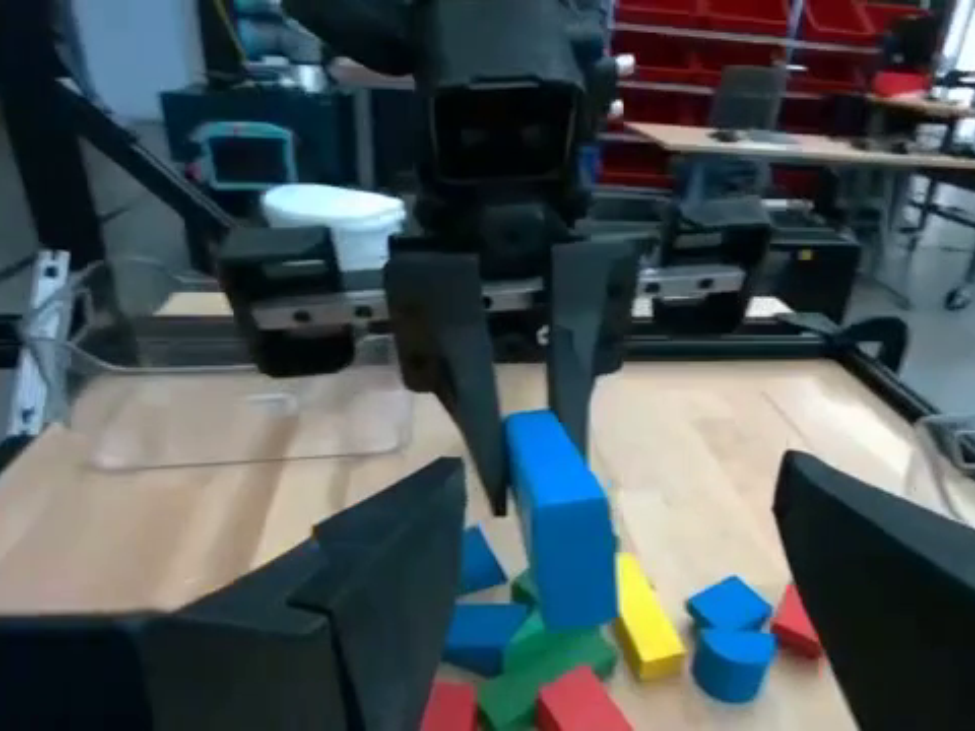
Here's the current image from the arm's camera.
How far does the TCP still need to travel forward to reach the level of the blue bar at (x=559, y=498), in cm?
Approximately 1.1 centimetres
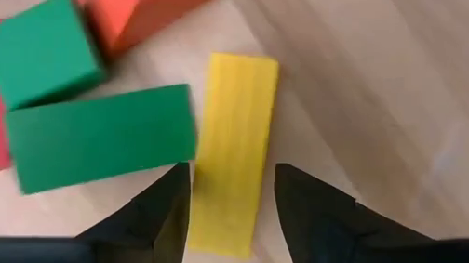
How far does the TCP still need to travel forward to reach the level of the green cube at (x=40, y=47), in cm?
Approximately 0.9 centimetres
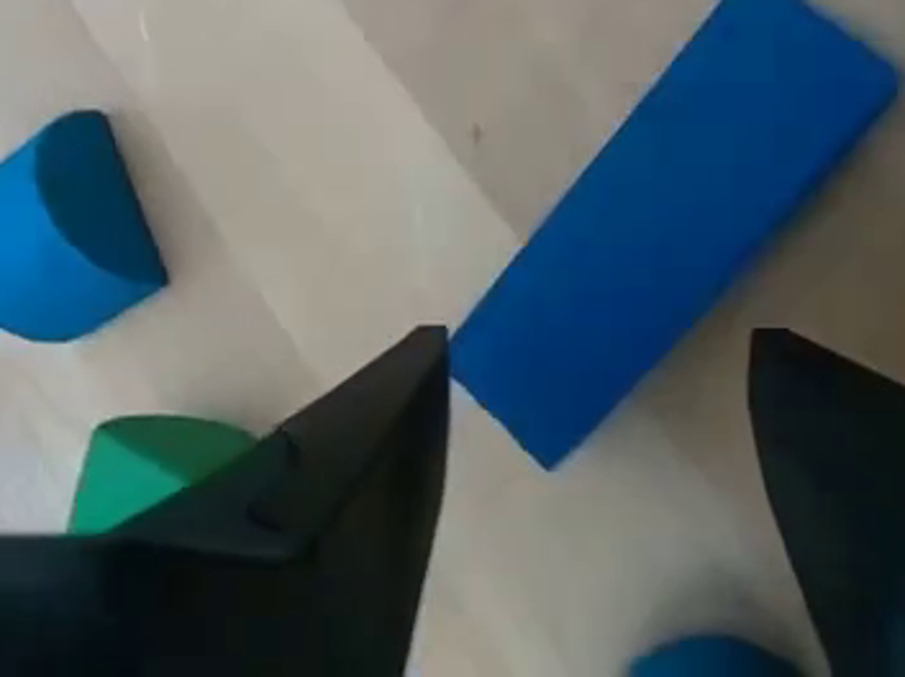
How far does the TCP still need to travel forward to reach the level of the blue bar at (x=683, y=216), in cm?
Approximately 0.6 centimetres
